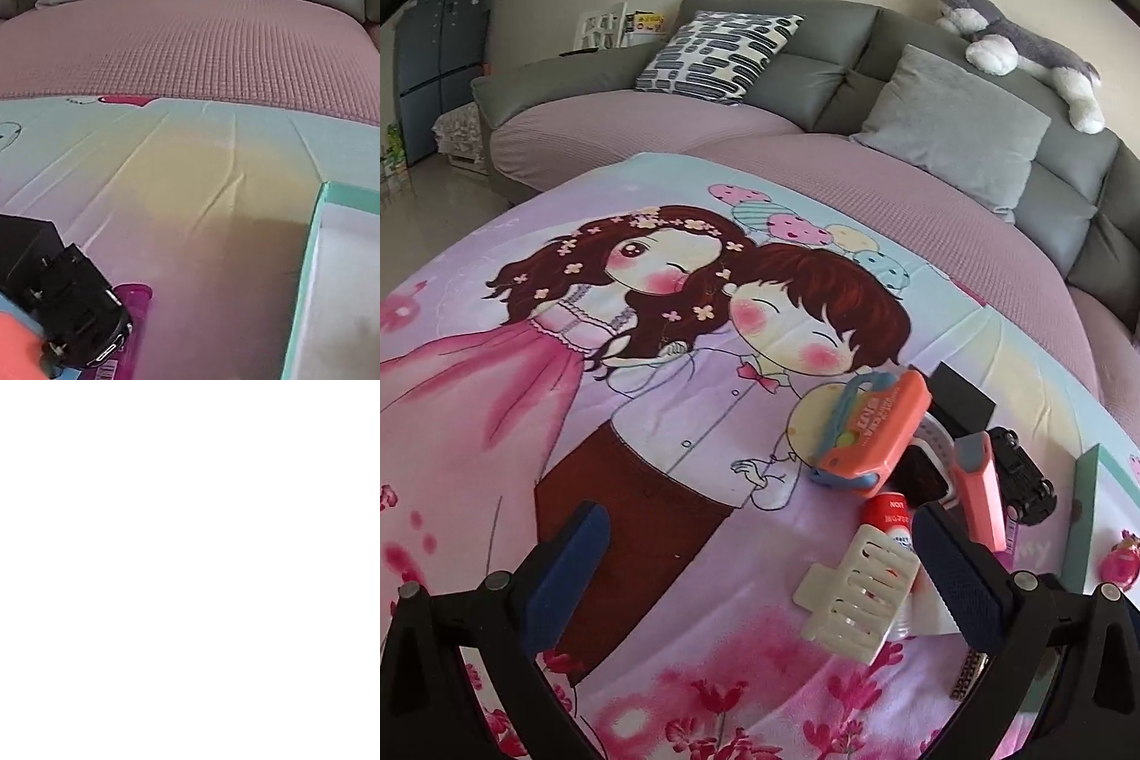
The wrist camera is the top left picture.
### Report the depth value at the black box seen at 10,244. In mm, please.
The depth is 189 mm.

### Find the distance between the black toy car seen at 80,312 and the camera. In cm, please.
The camera is 15 cm from the black toy car seen at 80,312.

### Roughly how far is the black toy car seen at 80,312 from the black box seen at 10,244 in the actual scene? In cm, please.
Around 6 cm, point to point.

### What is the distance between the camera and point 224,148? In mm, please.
290 mm from the camera.

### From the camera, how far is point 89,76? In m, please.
Point 89,76 sits about 0.44 m away.

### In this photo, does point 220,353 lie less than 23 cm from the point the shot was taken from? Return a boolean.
True

